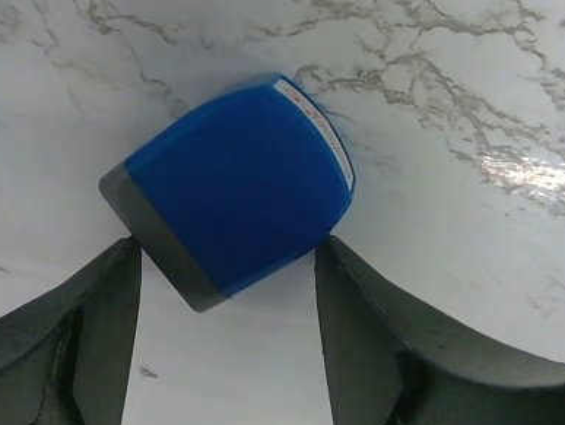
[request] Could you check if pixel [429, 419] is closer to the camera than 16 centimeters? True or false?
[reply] True.
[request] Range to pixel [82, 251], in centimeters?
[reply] 17.2 centimeters.
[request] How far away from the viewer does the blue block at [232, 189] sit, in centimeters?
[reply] 13.1 centimeters.
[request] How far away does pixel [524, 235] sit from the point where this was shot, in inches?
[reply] 5.6 inches.
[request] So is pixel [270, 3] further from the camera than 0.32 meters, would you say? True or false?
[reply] False.
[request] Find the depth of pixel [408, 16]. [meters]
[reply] 0.127 meters.
